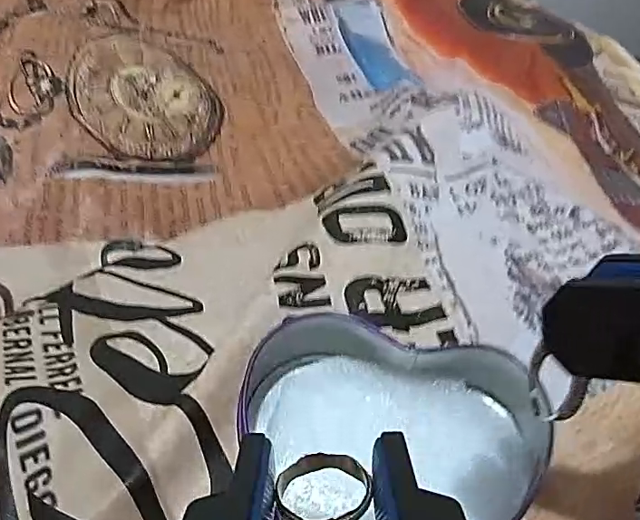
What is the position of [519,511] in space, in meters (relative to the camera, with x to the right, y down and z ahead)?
(0.059, 0.073, 0.144)

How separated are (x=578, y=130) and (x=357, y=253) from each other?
0.32 meters

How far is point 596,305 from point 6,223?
34.9 cm

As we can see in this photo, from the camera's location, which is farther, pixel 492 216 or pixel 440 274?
pixel 492 216

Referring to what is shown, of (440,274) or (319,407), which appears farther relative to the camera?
(440,274)

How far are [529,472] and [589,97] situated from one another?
454 millimetres

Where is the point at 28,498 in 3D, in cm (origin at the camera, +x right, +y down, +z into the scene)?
(-9.7, 7.6, 15.3)

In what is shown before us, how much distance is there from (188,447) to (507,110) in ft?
1.10

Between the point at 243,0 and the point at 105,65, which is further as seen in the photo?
the point at 243,0

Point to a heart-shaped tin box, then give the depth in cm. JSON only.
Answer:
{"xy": [507, 376], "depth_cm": 17.9}

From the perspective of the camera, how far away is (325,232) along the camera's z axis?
0.834ft

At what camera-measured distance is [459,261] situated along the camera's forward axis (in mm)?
257

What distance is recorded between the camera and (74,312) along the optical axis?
9.36 inches

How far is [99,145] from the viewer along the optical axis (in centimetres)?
36.6

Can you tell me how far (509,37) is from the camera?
53.6 cm

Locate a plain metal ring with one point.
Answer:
(321, 486)

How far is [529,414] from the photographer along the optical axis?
17.1 cm

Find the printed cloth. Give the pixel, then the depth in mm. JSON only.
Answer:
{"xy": [162, 181], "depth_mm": 382}

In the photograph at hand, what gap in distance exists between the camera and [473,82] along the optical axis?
19.09 inches

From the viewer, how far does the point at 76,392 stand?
0.621 feet
